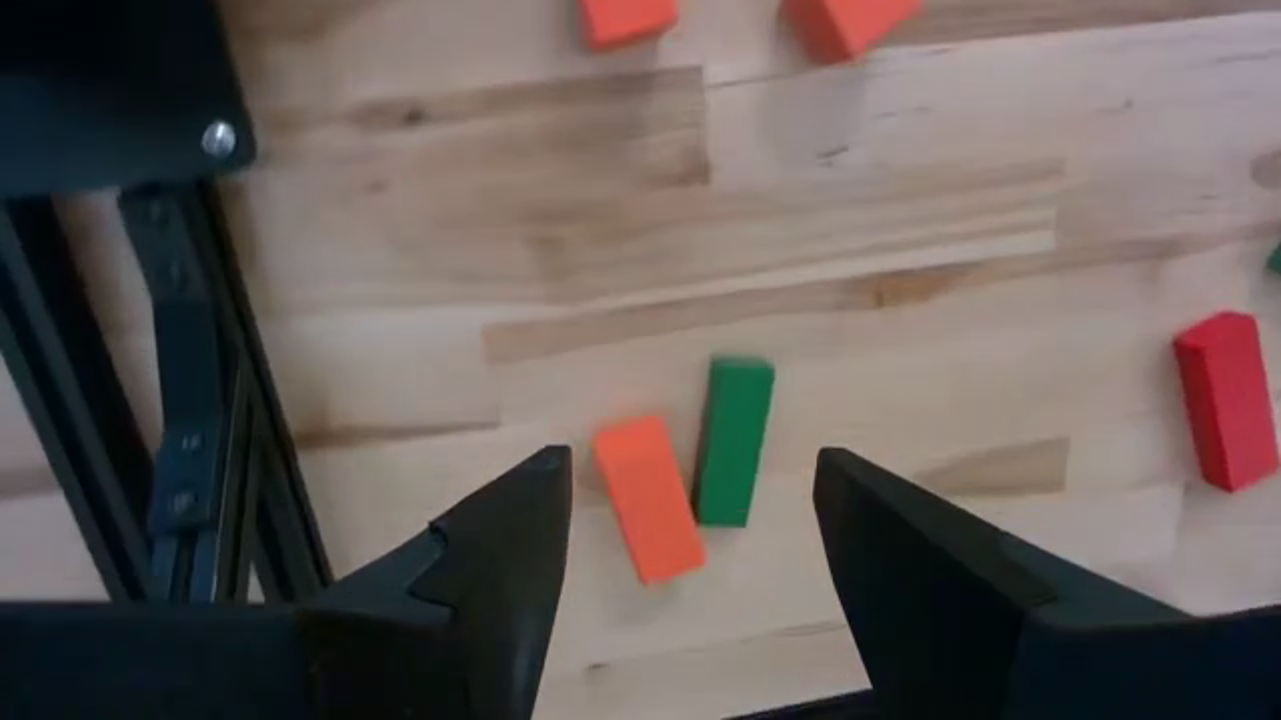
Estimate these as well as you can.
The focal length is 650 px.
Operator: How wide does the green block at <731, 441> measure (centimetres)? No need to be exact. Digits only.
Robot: 3
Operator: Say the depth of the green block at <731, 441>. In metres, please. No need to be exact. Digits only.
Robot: 0.28
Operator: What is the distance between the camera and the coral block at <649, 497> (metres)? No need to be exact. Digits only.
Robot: 0.26
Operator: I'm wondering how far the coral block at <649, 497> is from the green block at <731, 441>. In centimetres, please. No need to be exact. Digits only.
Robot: 4
